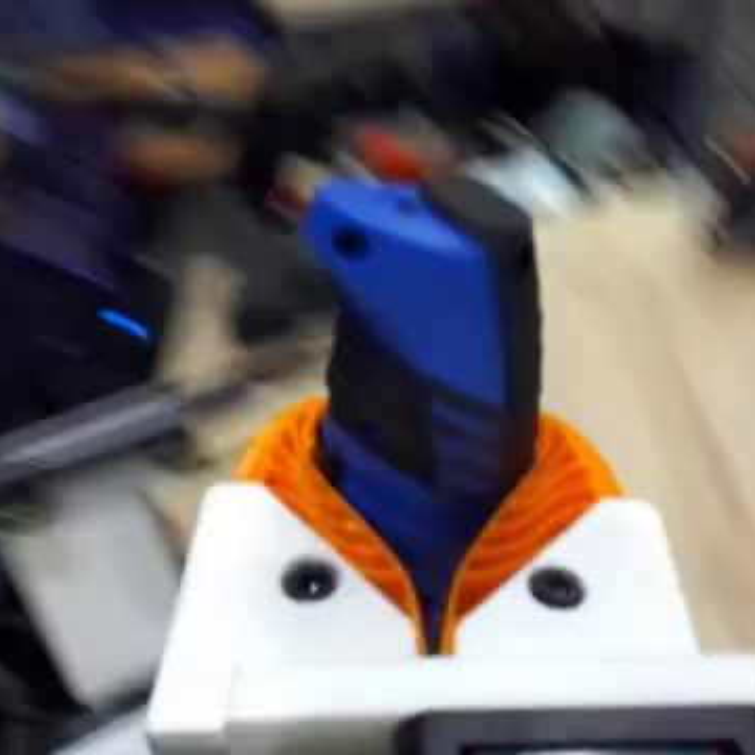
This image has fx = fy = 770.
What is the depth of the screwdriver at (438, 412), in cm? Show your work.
Real span ~ 4.7 cm
Edges: (322, 422), (538, 404)
Apparent span = sqrt((538 - 322)**2 + (422 - 404)**2) = 217 px
Depth = focal length * real span / apparent span = 770 * 4.7 / 217 = 16.7 cm
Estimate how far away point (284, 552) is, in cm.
13.4
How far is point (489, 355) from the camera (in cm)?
15.6
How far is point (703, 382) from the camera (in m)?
0.676
